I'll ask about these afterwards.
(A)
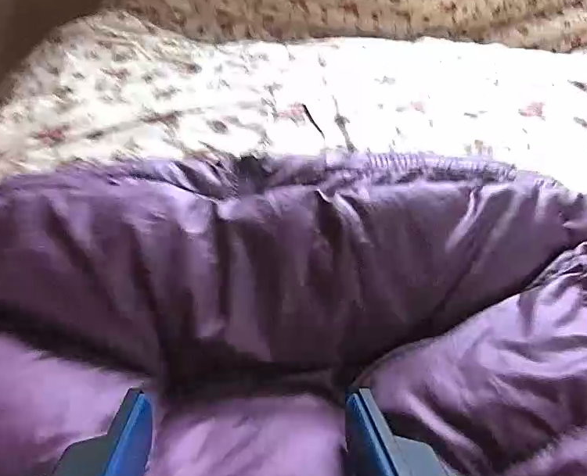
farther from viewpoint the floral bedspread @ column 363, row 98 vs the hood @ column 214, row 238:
the floral bedspread
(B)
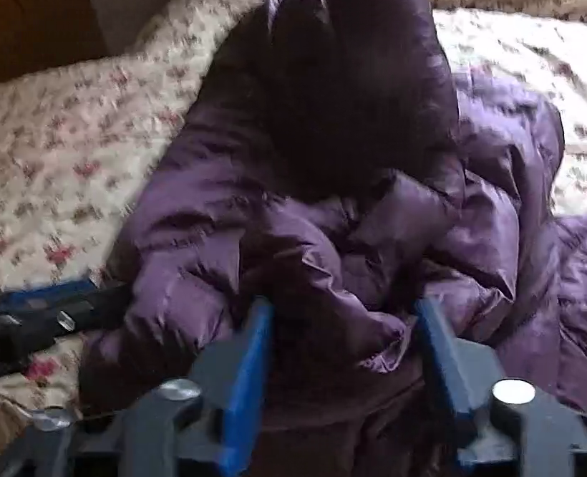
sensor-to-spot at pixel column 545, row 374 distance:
16.5 cm
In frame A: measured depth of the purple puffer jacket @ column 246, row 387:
14.1 cm
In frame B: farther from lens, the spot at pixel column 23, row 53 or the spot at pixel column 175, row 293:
the spot at pixel column 23, row 53
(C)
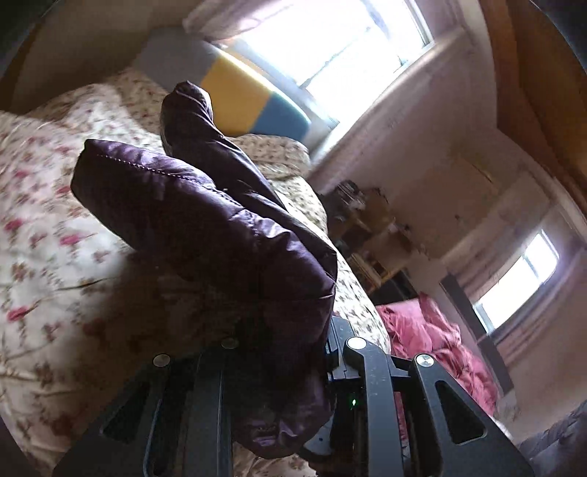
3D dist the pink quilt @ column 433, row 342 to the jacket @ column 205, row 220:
122.1 cm
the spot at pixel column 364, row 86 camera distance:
138.8 cm
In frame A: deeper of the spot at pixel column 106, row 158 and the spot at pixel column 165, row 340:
the spot at pixel column 106, row 158
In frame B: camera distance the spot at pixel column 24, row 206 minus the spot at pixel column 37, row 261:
6.9 cm
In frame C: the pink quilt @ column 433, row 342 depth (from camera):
91.9 cm
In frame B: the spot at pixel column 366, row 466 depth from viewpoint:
17.0 cm
